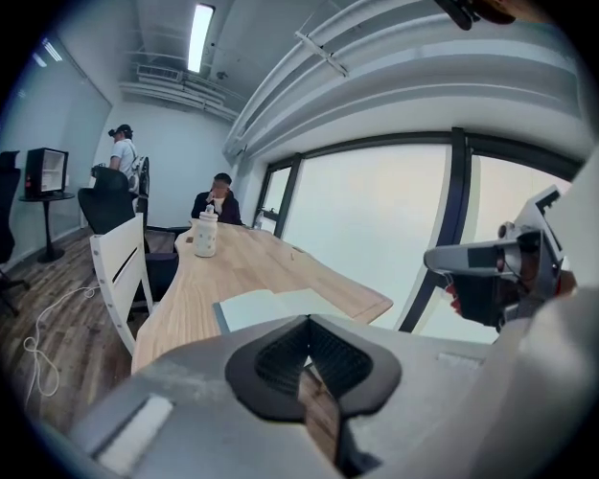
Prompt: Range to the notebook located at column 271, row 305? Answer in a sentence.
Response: From the viewpoint of this photo, the notebook located at column 271, row 305 is 32.5 centimetres away.

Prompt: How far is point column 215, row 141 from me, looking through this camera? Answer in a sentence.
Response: From where the picture was taken, point column 215, row 141 is about 240.5 centimetres away.

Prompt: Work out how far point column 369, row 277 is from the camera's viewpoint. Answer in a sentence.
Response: The estimated depth of point column 369, row 277 from the camera is 92.9 centimetres.

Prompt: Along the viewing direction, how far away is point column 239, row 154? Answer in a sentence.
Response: From the lens, point column 239, row 154 is about 249.9 centimetres away.

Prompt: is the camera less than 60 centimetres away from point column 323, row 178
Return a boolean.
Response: false

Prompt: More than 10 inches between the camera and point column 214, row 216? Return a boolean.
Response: true

